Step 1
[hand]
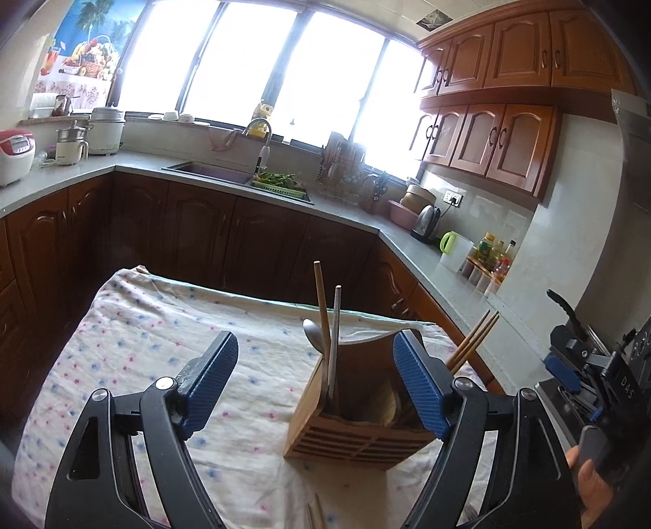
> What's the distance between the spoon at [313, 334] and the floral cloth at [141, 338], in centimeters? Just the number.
27.5
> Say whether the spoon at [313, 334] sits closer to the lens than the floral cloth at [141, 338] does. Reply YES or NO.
YES
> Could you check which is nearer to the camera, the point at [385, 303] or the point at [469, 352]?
point at [469, 352]
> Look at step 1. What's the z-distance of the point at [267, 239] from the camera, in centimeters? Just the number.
119.8
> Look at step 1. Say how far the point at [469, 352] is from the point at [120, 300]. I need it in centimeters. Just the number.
51.2
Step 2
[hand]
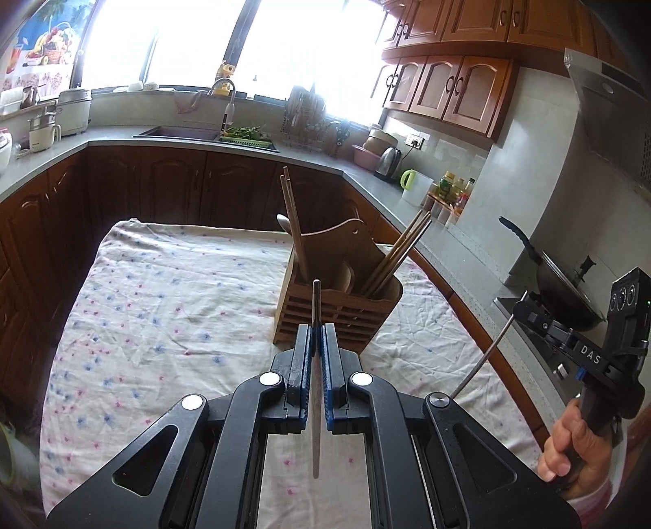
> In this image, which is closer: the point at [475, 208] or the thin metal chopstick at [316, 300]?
thin metal chopstick at [316, 300]
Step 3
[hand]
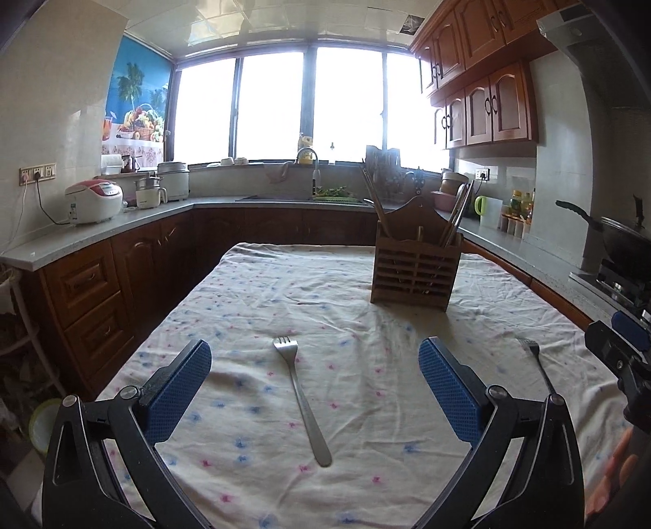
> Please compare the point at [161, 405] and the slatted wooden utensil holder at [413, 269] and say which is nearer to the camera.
point at [161, 405]
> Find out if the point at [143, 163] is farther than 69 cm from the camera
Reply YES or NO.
YES
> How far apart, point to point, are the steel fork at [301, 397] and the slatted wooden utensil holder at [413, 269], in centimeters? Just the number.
26.8
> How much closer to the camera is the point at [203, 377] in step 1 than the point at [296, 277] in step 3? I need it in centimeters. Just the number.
43.1
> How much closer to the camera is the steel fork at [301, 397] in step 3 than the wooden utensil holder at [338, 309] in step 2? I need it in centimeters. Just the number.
9.1
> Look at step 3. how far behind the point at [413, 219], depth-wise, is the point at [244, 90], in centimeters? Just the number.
138.4
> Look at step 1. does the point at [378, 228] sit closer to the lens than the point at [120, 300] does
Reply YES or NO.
NO
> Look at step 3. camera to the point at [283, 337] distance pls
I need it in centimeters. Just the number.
31.7
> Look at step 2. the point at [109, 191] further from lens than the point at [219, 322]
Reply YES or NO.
YES
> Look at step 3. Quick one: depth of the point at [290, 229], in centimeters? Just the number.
144.4
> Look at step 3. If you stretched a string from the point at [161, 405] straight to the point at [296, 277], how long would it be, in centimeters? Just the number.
44.8
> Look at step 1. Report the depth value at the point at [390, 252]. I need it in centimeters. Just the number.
107.9
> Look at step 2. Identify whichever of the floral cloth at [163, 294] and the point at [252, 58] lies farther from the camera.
point at [252, 58]
